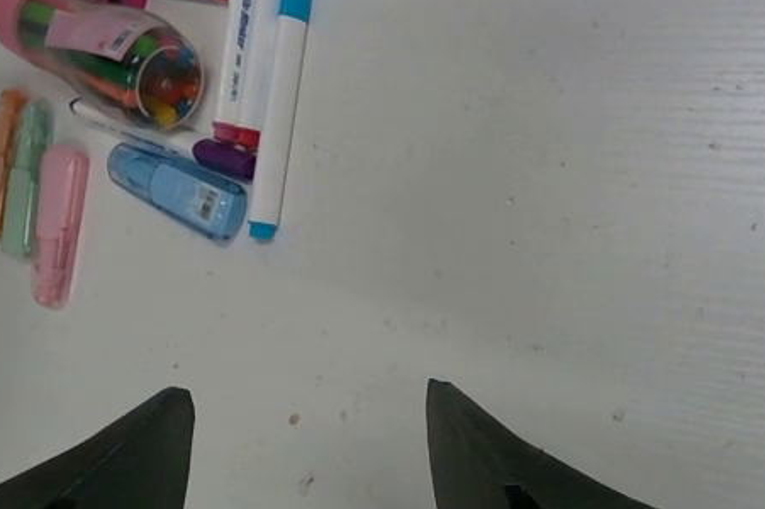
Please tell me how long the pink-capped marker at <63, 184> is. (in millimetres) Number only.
84
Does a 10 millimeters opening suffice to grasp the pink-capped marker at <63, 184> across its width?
no
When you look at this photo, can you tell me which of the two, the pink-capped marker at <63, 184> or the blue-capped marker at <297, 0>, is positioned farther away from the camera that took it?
pink-capped marker
